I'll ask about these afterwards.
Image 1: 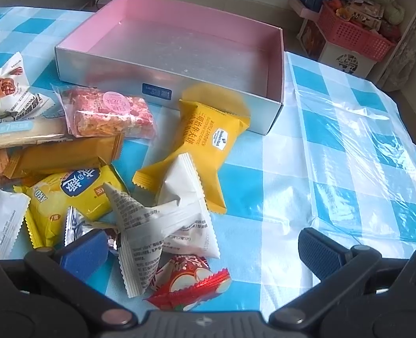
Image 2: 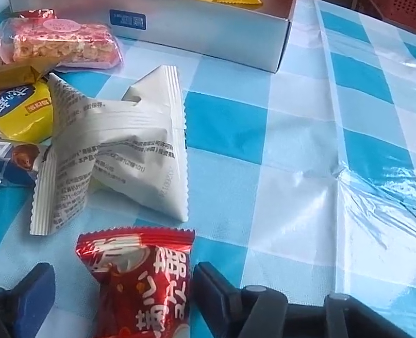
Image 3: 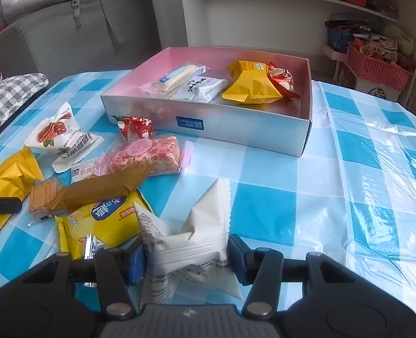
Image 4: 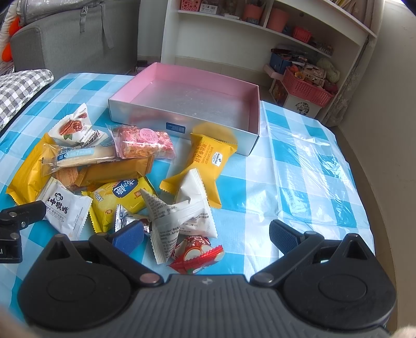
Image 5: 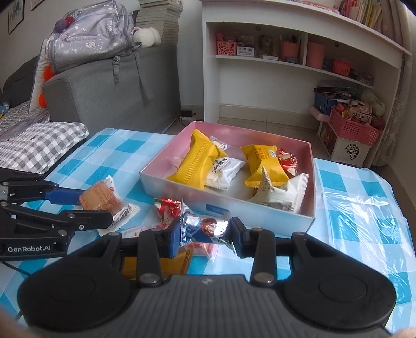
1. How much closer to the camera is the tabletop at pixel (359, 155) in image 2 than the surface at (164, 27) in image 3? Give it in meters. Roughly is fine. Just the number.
0.85
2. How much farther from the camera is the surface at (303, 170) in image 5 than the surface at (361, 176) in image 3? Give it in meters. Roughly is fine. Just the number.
0.11
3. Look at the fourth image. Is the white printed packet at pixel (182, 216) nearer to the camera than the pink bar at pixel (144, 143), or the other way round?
white printed packet
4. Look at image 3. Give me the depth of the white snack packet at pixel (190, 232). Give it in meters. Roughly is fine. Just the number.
0.12
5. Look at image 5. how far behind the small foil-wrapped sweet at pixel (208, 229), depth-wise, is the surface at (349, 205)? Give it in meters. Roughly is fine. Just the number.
0.14
